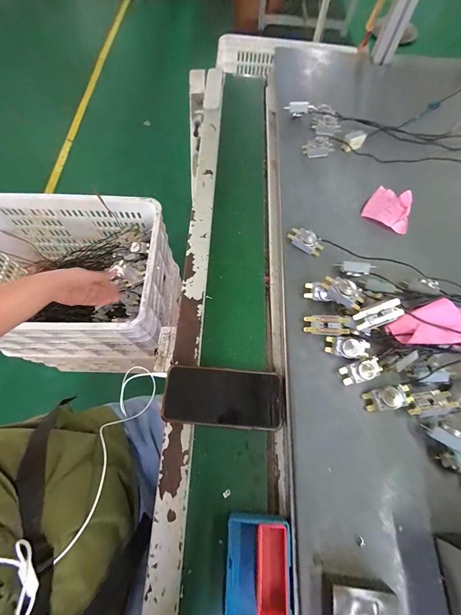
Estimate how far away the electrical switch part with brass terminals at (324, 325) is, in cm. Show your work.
Opposite edges: (302, 330), (350, 330)
Real size ≈ 6.8 cm
Size in pixels = 350 - 302 = 48 px
Focal length ≈ 270 px
Distance from the camera = focal length × real size / size in pixels = 270 × 6.8 / 48 = 38.2 cm
